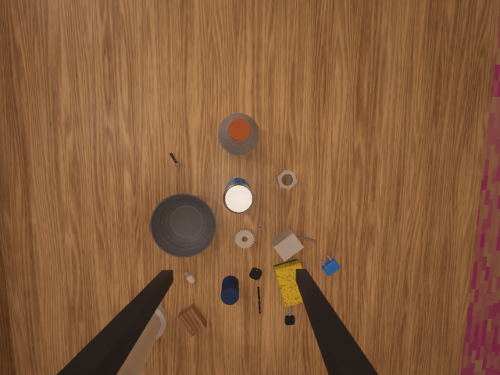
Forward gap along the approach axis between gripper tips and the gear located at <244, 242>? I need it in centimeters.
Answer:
40.3 cm
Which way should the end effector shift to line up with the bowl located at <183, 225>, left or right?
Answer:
left
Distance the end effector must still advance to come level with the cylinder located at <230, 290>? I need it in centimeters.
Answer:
35.9 cm
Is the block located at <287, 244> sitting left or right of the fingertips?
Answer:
right
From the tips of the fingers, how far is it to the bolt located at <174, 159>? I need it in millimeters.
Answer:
434 mm
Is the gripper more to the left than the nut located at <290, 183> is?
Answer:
yes
